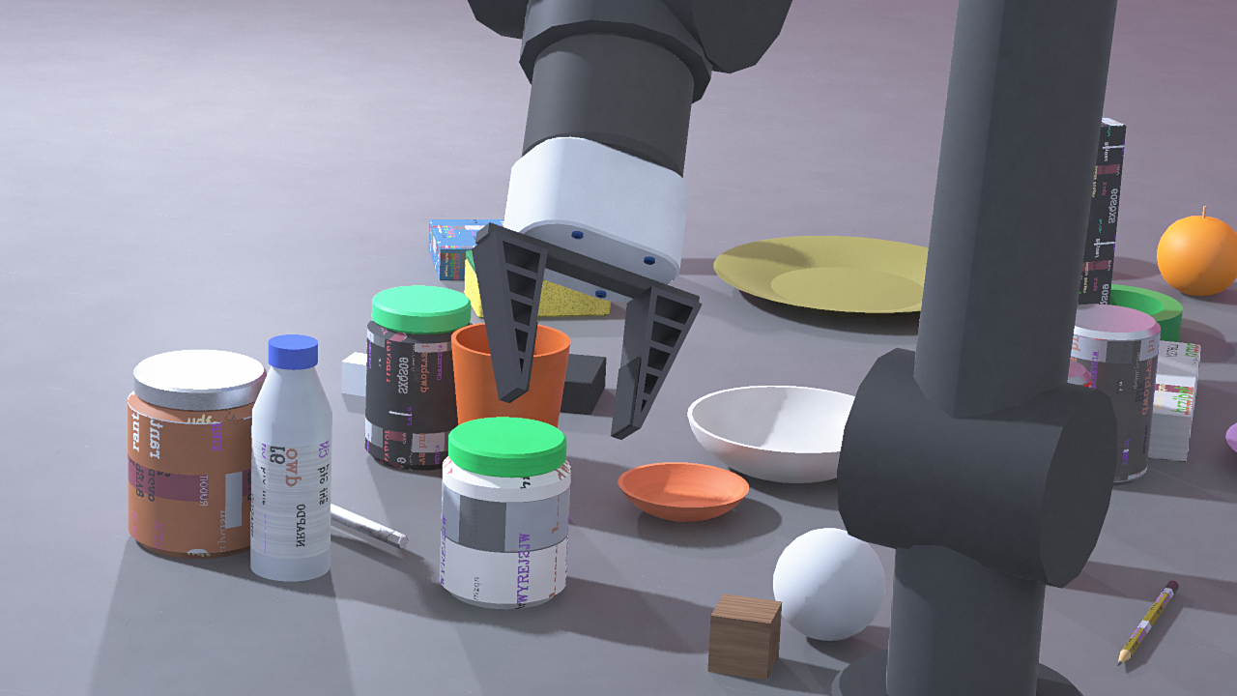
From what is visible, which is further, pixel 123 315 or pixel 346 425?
pixel 123 315

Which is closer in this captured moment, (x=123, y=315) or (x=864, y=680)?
(x=864, y=680)

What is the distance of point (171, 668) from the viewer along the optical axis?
5.985 ft

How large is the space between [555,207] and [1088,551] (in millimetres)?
527

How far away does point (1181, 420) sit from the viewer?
7.329 feet

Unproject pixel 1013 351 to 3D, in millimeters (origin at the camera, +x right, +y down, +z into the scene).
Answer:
(205, 2, 1660)

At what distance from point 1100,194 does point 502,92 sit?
1049 millimetres

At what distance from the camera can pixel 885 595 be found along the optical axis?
197.8 centimetres

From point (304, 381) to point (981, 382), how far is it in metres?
0.463

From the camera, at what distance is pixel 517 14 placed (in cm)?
139.4

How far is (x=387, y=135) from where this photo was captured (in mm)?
3046

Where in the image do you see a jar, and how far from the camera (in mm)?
(412, 375), 2132 mm

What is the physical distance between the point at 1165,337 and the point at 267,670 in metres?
0.935

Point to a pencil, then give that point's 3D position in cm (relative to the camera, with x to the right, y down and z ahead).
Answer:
(1148, 622), at (32.1, 16.6, 193.6)

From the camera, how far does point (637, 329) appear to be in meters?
1.330

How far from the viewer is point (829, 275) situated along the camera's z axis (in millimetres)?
2641

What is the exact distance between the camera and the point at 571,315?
2.509 meters

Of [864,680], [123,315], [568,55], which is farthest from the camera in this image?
[123,315]

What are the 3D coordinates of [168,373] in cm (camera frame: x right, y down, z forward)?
(-27.8, 1.6, 197.9)
